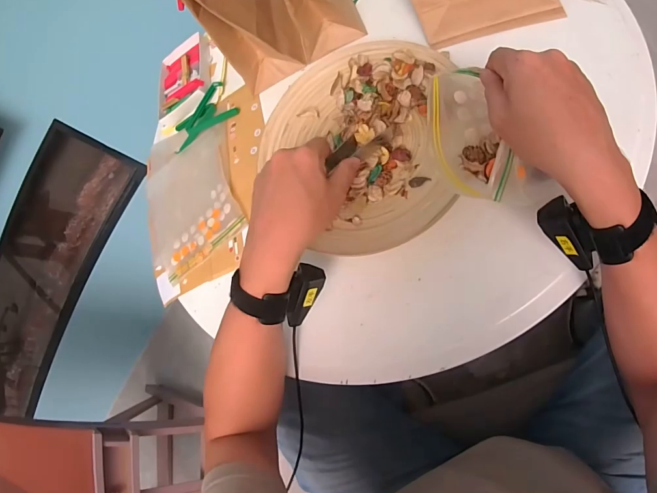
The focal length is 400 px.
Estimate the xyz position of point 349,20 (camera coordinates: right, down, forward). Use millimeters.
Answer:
(27, -352, 555)

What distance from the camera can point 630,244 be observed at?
0.232 metres

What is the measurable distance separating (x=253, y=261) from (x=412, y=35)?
0.399 metres

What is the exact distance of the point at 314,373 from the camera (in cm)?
47.9

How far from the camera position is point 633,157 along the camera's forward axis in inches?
13.52

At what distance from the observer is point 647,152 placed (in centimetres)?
33.7

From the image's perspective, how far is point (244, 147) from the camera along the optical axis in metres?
0.635

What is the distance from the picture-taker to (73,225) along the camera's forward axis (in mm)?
1072

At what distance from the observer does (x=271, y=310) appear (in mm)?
395

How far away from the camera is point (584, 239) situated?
0.919 ft

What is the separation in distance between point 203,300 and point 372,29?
49.7cm

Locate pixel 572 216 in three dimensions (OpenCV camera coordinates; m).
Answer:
(0.195, -0.022, 0.278)

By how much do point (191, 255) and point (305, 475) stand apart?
15.04 inches

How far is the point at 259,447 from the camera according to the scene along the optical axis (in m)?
0.398

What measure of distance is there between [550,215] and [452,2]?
0.361 m

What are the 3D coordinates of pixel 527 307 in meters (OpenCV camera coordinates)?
(0.205, 0.065, 0.375)
